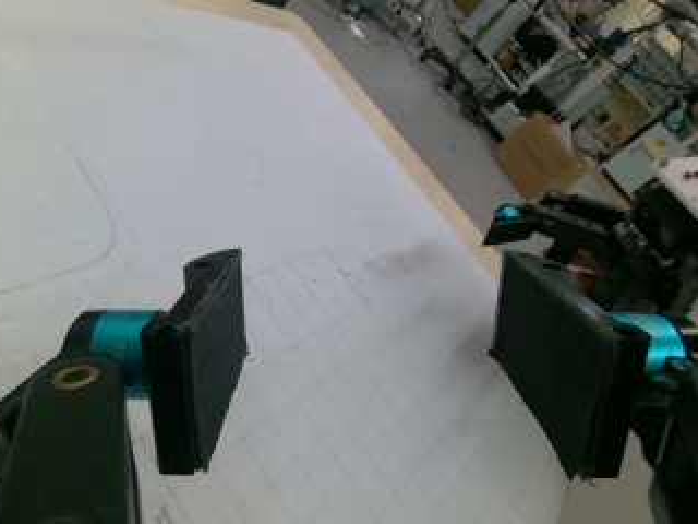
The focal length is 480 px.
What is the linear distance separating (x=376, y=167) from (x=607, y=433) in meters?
0.41

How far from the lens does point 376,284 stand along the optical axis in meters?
0.35

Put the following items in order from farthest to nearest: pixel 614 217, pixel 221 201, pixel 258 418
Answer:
pixel 614 217, pixel 221 201, pixel 258 418

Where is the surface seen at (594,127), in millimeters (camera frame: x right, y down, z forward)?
(2283, -1252, 4513)

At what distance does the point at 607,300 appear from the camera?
0.33 metres

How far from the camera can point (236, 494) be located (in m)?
0.20

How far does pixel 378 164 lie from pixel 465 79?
10.970 feet

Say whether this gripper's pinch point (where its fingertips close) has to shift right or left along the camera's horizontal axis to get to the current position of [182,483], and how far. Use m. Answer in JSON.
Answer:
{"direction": "left", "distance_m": 0.071}

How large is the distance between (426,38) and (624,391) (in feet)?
12.98

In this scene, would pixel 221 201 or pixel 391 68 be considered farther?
pixel 391 68

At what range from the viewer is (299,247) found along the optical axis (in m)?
0.32

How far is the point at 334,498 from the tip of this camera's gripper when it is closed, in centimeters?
15.6

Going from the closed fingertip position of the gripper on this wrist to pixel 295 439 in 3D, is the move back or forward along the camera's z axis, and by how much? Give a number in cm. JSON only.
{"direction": "forward", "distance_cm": 11.9}

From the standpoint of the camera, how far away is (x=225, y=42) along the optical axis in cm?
42.2

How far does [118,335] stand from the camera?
7.6cm

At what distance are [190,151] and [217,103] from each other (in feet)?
0.23

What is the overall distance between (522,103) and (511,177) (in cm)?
78.2

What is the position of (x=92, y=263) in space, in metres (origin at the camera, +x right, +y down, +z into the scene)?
(-0.121, 0.001, 0.217)

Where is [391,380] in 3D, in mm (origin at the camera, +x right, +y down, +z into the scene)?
(27, 75, 302)

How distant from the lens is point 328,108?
0.47 meters

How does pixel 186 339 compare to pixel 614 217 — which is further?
pixel 614 217

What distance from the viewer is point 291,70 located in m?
0.47

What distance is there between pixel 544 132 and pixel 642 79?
2005 millimetres

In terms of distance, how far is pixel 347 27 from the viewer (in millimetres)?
2850

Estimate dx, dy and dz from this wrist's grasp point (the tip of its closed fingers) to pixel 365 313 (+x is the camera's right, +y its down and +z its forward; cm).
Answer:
(0.7, 2.8, 21.2)

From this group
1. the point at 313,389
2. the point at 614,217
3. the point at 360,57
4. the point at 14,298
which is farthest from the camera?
the point at 360,57

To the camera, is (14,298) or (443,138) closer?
(14,298)
